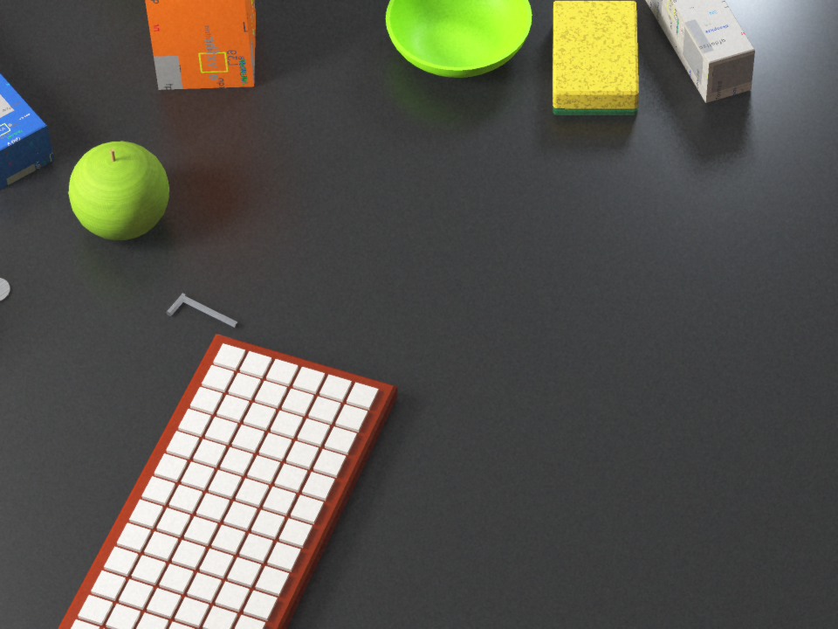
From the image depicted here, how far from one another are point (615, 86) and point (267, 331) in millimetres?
312

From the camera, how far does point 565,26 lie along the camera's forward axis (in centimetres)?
197.5

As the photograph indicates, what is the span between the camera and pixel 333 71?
1988mm

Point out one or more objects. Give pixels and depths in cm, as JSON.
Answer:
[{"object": "hex key", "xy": [201, 307], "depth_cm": 185.0}, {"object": "sponge", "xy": [595, 58], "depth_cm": 195.5}]

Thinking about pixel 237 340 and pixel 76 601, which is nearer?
pixel 76 601

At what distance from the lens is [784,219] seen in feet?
6.198

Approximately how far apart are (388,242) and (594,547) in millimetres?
286

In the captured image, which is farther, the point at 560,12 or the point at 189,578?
the point at 560,12

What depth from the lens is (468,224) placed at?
189.4 cm

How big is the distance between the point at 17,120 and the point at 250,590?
41.5 centimetres

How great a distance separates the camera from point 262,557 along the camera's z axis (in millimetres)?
1709

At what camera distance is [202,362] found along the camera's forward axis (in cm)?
181.0

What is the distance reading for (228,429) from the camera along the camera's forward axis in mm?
1771

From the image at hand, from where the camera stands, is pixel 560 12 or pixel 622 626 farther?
pixel 560 12

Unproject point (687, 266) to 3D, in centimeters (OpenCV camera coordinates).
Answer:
(18.3, -3.3, 186.6)

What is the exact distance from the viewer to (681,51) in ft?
6.484

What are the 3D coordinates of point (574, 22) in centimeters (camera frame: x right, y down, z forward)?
(11.3, -21.2, 197.8)

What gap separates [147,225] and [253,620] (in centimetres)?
32.3
